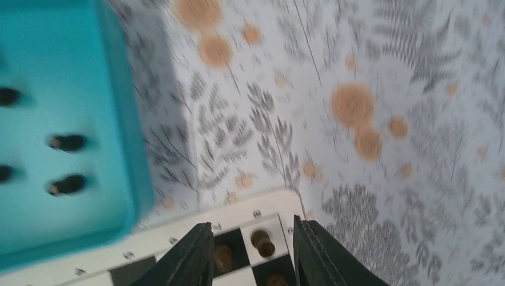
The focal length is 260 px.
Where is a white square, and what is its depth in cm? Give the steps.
Pixel: (268, 224)
Opposite edges: (245, 246), (283, 234)
Size in pixels = sqrt((283 - 245)**2 + (246 - 234)**2) = 40 px
Actual size ~ 3.6 cm
Distance = focal length * actual size / size in pixels = 260 * 3.6 / 40 = 23.4 cm
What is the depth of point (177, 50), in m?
0.223
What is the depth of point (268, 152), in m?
0.235
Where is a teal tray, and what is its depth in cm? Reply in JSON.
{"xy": [64, 59], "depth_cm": 20.4}
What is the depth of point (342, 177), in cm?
24.8
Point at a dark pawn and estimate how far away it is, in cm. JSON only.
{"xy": [71, 185], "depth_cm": 19.0}
